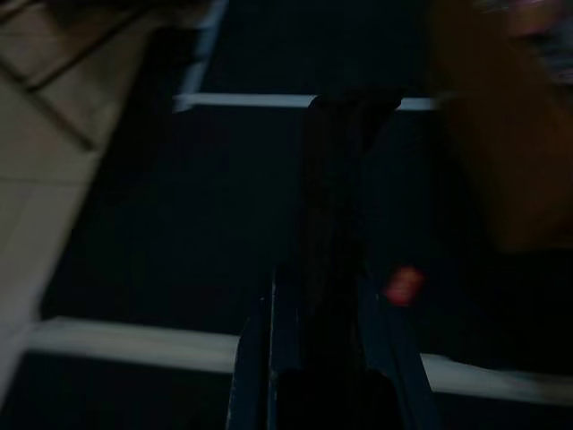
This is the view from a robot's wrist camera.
depth to point x=307, y=302 = 7.5 centimeters.
distance point x=180, y=152 to point x=274, y=98 = 28.6 centimeters.
straight-line distance point x=544, y=21 to point x=307, y=302 = 59.8 centimeters.
estimated depth of point x=82, y=184 = 94.2 centimeters.
point x=274, y=98 depth estimate = 97.4 centimeters.
point x=540, y=93 z distance from camera = 49.1 centimeters.
depth reading for point x=544, y=21 = 48.7 centimeters.
depth of point x=258, y=373 = 6.9 centimeters.
